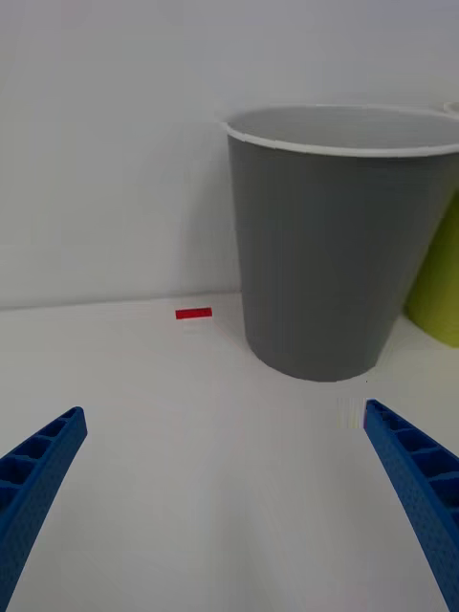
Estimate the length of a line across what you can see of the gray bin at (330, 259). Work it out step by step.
Actual size ≈ 28.3 cm
Edge pixels: (342, 107), (342, 380)
Size in pixels = 380 - 107 = 273 px
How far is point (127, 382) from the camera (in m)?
0.38
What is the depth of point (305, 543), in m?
0.26
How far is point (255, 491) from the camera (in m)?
0.29
